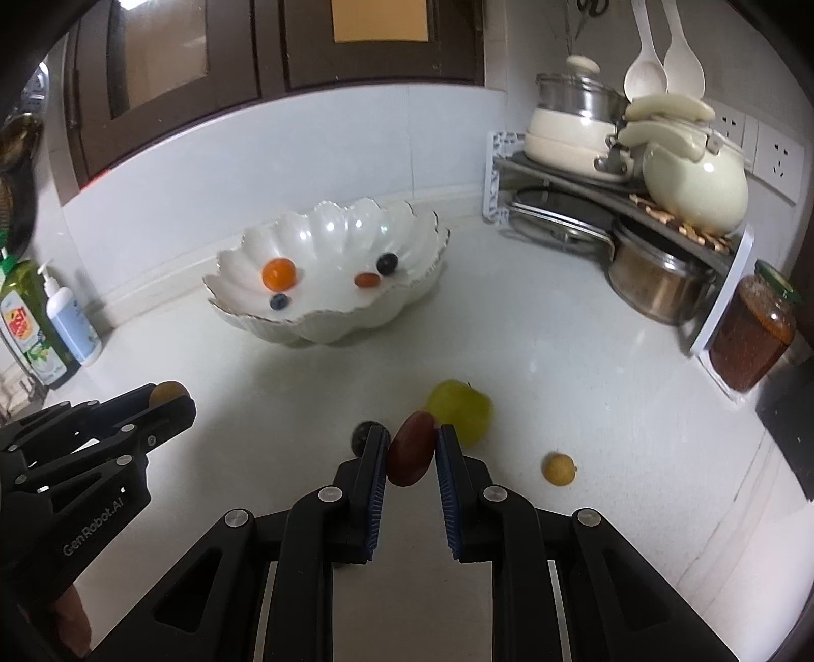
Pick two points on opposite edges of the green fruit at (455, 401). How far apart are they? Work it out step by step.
Actual size ≈ 4.7 cm
Endpoints: (437, 384), (486, 432)
Apparent size = sqrt((486 - 437)^2 + (432 - 384)^2) = 69 px
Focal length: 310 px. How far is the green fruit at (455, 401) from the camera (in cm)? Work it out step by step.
Depth = focal length * actual size / apparent size = 310 * 4.7 / 69 = 21.1 cm
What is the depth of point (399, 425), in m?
0.241
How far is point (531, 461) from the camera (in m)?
0.212
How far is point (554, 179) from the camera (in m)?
0.339
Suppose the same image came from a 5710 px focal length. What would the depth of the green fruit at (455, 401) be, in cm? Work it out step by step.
Depth = focal length * actual size / apparent size = 5710 * 4.7 / 69 = 388.9 cm
